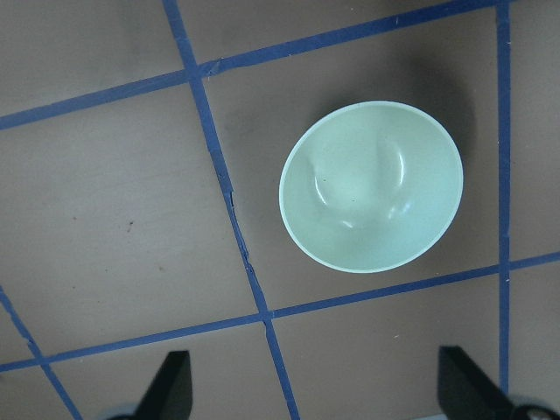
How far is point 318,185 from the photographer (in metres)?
0.35

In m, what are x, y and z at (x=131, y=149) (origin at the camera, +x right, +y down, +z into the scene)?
(-0.126, -0.051, 0.341)

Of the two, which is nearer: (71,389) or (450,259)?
(450,259)

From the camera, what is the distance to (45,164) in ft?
1.13

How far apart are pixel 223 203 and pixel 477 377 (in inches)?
10.73

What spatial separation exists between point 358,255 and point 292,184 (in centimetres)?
8.2

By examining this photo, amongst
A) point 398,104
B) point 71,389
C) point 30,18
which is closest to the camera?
point 398,104

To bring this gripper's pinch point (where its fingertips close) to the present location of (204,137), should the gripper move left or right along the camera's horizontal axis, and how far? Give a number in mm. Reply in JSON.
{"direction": "left", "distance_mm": 76}

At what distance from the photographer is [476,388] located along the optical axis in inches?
4.55

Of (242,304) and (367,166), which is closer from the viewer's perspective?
(367,166)

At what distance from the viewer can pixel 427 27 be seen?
30.7 centimetres

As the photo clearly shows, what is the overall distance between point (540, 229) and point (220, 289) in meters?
0.31

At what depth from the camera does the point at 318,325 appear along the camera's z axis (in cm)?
42.1

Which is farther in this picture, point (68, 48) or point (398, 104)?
point (68, 48)

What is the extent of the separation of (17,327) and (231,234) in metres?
0.25

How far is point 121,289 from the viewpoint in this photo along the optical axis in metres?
0.40

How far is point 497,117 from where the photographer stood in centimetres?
33.6

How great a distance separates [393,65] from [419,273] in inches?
7.82

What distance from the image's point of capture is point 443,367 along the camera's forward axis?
0.461 ft

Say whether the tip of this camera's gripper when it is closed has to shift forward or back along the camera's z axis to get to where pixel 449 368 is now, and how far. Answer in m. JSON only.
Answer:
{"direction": "back", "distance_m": 0.026}

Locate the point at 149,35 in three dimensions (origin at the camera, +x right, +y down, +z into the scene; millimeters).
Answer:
(-100, -131, 306)

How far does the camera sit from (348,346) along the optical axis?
43.4cm

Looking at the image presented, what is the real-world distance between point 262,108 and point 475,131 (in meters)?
0.18

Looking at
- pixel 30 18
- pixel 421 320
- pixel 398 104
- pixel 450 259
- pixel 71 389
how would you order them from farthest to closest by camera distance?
pixel 71 389 → pixel 421 320 → pixel 450 259 → pixel 30 18 → pixel 398 104

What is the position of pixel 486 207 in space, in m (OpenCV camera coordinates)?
(0.187, -0.002, 0.370)

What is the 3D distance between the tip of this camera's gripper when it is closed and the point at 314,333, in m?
0.28

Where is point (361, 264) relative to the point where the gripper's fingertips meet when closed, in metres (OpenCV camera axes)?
(0.053, -0.013, 0.172)
